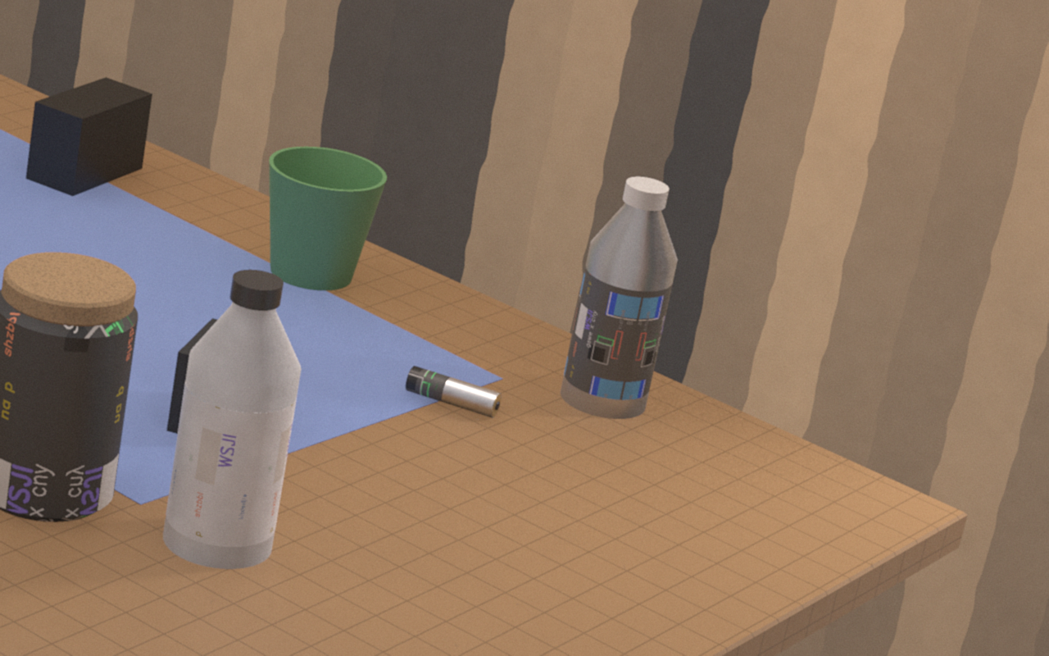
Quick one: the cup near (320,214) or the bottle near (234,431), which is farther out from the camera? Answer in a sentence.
The cup is deeper.
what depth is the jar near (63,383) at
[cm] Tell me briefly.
171 centimeters from the camera.
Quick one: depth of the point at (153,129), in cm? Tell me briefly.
272 centimeters.
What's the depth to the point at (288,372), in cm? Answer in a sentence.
It's 171 centimeters away.
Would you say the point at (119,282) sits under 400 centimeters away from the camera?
yes
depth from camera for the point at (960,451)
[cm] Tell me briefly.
228 centimeters, roughly.
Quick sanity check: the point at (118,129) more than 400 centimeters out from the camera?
no
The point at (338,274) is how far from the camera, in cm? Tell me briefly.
215 centimeters, roughly.
